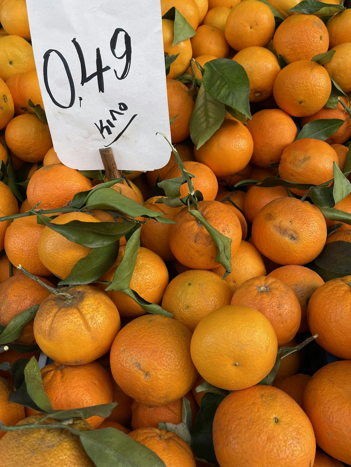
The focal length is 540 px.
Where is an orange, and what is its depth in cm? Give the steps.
Position in the image: (153, 360)
Edge pixels: (141, 316), (165, 404)
Size in the image = √((165 - 141)² + (404 - 316)²) = 91 px
Actual size ≈ 7.8 cm
Distance from the camera = focal length · actual size / size in the image = 540 · 7.8 / 91 = 46.3 cm
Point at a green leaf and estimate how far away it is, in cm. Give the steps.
Position in the image: (92, 231)
Edge pixels: (46, 225), (127, 231)
Size in the image = √((127 - 46)² + (231 - 225)²) = 81 px
Actual size ≈ 7.3 cm
Distance from the camera = focal length · actual size / size in the image = 540 · 7.3 / 81 = 48.7 cm
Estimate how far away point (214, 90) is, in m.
0.627
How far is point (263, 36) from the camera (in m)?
0.763
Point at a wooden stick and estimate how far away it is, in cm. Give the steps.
Position in the image: (109, 163)
Edge pixels: (103, 147), (116, 178)
Size in the image = √((116 - 103)² + (178 - 147)²) = 34 px
Actual size ≈ 3.6 cm
Distance from the camera = focal length · actual size / size in the image = 540 · 3.6 / 34 = 57.2 cm
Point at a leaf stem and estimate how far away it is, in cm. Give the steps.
Position in the image: (48, 287)
Edge pixels: (17, 267), (73, 300)
Size in the image = √((73 - 17)² + (300 - 267)²) = 65 px
Actual size ≈ 5.6 cm
Distance from the camera = focal length · actual size / size in the image = 540 · 5.6 / 65 = 46.5 cm
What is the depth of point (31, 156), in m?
0.683
